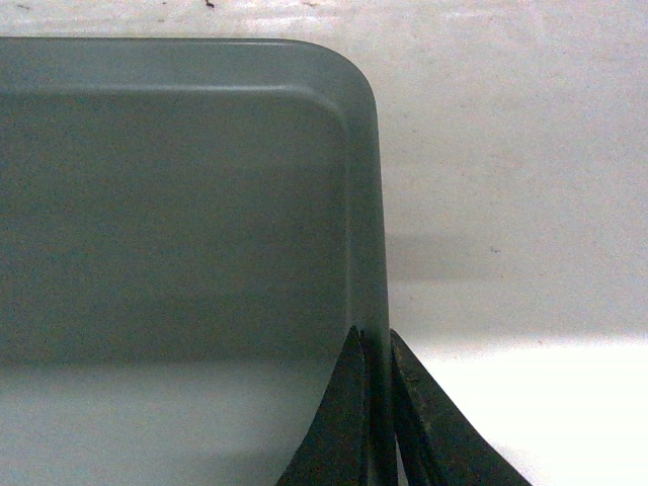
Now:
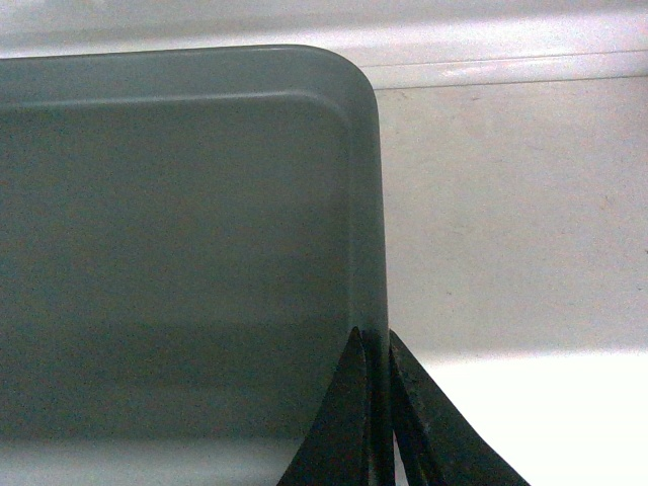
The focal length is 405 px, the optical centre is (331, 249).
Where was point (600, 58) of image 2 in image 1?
out of view
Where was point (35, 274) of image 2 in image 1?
out of view
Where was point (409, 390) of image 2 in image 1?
on the gripper
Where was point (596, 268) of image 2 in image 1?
out of view
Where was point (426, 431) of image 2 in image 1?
on the gripper
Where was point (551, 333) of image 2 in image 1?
[632, 301]
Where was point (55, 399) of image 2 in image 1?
out of view
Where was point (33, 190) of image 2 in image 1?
out of view
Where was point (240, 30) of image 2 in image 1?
out of view
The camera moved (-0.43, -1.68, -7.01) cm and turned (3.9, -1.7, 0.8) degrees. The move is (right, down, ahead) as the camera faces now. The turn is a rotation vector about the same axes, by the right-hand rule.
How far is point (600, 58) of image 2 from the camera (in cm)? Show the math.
In image 1: out of view, so can't triangulate
Estimated depth ≈ 29.2 cm
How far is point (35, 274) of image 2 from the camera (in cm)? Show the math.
In image 1: out of view, so can't triangulate
Estimated depth ≈ 12.2 cm
